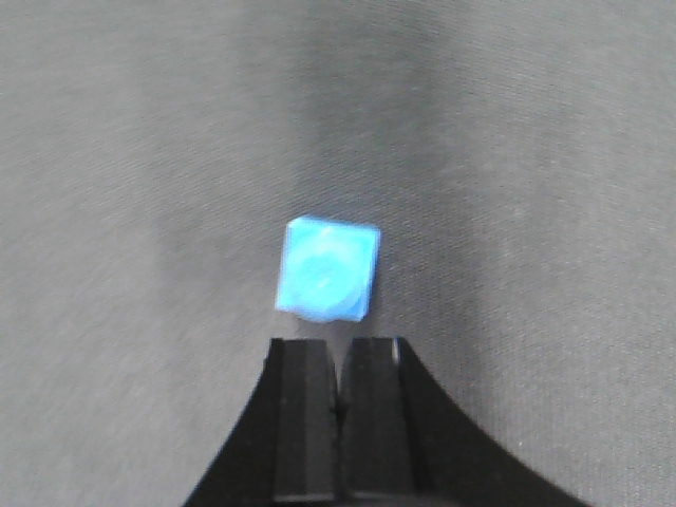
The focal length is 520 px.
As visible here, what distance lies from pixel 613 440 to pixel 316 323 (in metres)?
0.13

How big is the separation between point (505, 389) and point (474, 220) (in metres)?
0.07

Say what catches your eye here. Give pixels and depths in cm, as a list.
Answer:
- blue block [329, 269]: 17.6 cm
- dark grey conveyor [128, 158]: 21.5 cm

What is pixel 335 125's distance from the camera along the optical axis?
20.9 cm

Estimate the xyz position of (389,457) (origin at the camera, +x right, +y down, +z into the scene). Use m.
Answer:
(0.007, 0.033, 0.078)

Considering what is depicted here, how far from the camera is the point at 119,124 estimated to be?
214 millimetres

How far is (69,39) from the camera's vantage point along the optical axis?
21.2cm

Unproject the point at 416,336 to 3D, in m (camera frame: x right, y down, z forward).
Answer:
(0.032, 0.042, 0.217)

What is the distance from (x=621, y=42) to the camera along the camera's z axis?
0.20m

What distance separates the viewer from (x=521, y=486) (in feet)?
0.22

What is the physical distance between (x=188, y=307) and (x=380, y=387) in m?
0.14

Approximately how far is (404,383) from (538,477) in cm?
2.9

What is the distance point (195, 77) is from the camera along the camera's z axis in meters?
0.21

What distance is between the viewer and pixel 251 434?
0.273 feet

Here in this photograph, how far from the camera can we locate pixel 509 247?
21.2 centimetres
